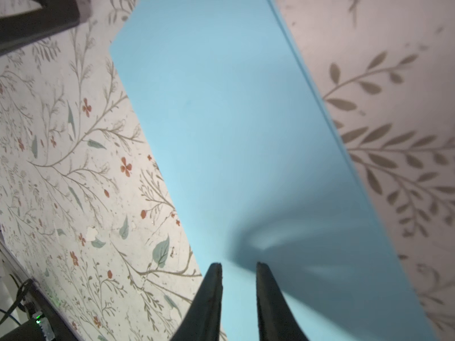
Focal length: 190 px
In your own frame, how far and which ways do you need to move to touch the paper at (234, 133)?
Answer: left by 0.001 meters, up by 0.058 meters, forward by 0.030 meters
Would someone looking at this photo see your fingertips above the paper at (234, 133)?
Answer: no
